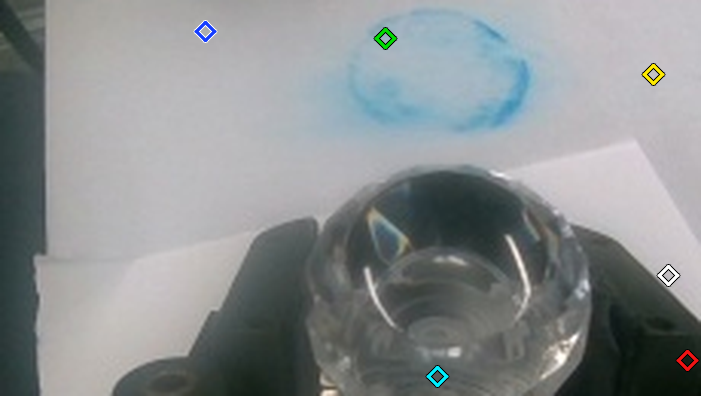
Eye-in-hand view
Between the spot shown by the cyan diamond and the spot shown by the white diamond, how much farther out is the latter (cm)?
6.4
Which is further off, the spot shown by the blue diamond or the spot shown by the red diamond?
spot shown by the blue diamond
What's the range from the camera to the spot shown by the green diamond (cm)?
19.1
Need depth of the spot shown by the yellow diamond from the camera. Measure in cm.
17.5
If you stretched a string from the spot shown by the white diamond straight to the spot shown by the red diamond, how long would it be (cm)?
7.7
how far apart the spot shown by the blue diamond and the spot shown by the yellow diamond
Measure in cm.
12.5
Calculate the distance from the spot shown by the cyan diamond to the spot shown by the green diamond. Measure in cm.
13.1
